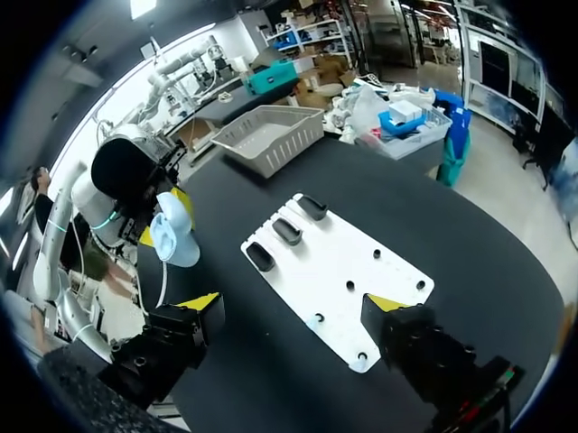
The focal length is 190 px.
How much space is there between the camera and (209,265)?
14.35 inches

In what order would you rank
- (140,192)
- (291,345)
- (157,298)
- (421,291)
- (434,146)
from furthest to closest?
(434,146) → (157,298) → (291,345) → (421,291) → (140,192)

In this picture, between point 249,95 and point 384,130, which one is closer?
point 384,130

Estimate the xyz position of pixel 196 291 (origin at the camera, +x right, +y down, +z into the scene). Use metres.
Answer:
(-0.197, 0.134, 0.338)

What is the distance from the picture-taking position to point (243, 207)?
42.8cm

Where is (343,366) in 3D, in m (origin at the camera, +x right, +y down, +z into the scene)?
(0.066, 0.184, 0.194)

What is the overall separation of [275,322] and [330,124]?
0.861 m

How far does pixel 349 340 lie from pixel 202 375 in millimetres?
262

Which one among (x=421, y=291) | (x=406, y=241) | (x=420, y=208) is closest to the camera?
(x=421, y=291)

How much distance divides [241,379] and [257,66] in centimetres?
416.3

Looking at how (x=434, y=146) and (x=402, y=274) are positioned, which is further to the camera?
(x=434, y=146)

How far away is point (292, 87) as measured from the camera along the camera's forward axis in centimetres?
118.2

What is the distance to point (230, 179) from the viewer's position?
52.1 cm

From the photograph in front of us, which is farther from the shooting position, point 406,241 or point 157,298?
point 157,298

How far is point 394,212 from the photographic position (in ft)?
0.965

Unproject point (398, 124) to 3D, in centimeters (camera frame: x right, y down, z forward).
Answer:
(37.8, -36.4, 53.4)

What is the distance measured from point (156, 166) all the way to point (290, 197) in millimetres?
272

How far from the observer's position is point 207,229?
43.0 centimetres

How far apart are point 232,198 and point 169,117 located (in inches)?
139.46

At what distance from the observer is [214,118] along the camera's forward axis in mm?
1156

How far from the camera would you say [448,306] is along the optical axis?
182 mm

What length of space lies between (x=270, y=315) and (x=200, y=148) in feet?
10.231

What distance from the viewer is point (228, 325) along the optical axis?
0.278 metres
